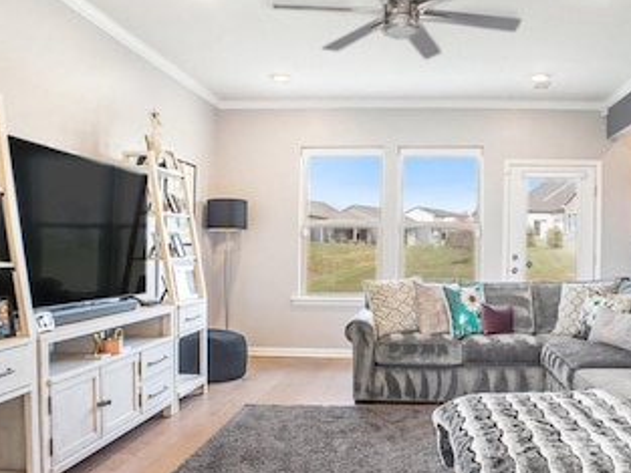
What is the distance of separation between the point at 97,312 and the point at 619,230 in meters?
4.76

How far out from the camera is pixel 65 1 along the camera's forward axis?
3.72 meters

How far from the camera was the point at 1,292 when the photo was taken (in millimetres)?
2975

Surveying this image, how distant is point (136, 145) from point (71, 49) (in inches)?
35.3

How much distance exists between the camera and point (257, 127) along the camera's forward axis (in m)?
6.05

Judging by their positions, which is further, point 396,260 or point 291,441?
point 396,260

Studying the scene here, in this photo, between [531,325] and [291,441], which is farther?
[531,325]

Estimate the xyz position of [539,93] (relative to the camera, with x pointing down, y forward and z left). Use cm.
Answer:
(-141, 522, -221)

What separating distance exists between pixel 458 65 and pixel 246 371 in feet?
10.8

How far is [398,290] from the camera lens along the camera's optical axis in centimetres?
436

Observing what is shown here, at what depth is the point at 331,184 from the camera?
5994 mm

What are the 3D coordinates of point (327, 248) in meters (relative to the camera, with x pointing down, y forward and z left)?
(0.13, 6.00, -0.17)

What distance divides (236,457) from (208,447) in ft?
0.83

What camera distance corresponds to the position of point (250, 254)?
6080 millimetres

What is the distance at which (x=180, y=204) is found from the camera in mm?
4548

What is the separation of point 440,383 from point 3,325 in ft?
8.83

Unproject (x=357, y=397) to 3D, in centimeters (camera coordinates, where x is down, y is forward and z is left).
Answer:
(118, 411, -34)

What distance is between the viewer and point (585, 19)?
3.45 metres

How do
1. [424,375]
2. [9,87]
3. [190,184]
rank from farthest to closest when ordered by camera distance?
[190,184] > [424,375] > [9,87]

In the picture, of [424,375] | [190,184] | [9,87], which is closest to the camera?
[9,87]

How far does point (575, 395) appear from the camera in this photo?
2.34 m

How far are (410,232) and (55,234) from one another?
3453 millimetres

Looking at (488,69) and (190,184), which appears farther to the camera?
(190,184)
